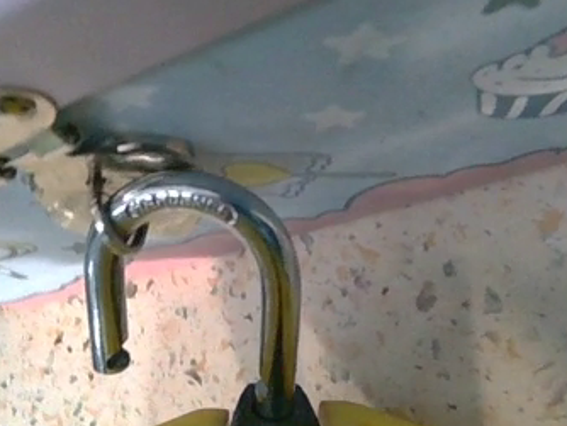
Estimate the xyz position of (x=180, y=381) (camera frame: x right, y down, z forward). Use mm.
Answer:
(-19, 31, 123)

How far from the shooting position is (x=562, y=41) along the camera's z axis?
0.200ft

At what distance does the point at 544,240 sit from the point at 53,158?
6.6cm

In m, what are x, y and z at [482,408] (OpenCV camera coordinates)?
(0.028, 0.027, 0.093)

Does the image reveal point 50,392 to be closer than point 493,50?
No

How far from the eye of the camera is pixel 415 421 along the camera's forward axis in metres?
0.10

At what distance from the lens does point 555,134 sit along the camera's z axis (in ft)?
0.28

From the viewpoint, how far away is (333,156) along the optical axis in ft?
0.27

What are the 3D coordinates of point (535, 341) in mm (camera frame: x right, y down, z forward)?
(34, 18, 91)

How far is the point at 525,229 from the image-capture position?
9.5cm

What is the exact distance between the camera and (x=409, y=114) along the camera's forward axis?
0.07 meters

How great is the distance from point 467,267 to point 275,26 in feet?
0.19

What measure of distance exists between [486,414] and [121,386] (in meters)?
0.07

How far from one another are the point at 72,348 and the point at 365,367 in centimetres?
6.9

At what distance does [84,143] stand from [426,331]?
0.06 meters

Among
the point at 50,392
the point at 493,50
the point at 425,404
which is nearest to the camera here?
the point at 493,50

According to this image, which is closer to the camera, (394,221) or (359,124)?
(359,124)

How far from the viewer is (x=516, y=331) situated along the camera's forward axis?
93 mm

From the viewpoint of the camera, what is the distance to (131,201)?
0.240ft

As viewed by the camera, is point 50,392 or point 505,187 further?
point 50,392

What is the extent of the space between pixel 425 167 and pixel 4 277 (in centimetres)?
8.1

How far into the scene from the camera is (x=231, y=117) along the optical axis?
0.07 metres

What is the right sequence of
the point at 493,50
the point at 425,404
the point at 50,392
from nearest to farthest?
the point at 493,50, the point at 425,404, the point at 50,392
